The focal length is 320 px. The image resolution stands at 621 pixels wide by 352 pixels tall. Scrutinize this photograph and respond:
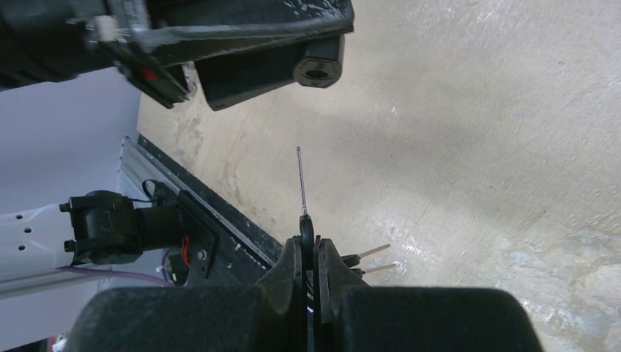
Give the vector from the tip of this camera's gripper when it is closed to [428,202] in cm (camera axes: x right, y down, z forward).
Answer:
(8.8, -1.0, 9.7)

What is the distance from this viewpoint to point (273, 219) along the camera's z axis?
363 millimetres

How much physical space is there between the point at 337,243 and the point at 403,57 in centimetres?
17.3

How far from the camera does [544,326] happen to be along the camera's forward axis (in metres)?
0.197

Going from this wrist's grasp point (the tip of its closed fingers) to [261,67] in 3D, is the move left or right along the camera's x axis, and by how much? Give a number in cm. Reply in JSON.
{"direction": "left", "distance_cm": 2.9}

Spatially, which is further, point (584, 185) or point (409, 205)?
point (409, 205)

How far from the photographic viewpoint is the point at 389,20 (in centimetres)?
26.4

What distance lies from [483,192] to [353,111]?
0.129 metres

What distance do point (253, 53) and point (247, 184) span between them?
23.6 cm

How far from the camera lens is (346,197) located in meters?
0.296

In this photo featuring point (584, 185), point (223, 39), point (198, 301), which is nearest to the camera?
point (198, 301)

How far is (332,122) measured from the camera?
0.306 m

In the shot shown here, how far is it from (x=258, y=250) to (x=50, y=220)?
0.231m

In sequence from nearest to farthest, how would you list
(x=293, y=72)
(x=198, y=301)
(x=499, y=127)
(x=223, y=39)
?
1. (x=198, y=301)
2. (x=223, y=39)
3. (x=293, y=72)
4. (x=499, y=127)

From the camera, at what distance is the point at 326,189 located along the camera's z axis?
310mm

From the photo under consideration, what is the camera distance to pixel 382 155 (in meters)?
0.271

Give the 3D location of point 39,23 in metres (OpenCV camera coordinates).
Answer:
(-0.110, -0.063, 0.125)

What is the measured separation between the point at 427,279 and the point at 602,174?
0.425 ft

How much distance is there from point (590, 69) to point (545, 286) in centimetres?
13.2

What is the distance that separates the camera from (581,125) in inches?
7.25

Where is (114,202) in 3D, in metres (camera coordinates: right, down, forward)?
(-0.256, 0.027, 0.400)

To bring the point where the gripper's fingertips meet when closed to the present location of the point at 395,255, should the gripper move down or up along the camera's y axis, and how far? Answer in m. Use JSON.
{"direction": "down", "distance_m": 0.036}

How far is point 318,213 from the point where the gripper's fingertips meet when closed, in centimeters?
16.9

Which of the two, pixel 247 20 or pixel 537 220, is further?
pixel 537 220

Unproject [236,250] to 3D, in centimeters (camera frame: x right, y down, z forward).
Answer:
(-10.2, 8.9, 40.6)

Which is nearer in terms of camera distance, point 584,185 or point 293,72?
point 293,72

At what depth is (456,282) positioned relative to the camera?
0.755 feet
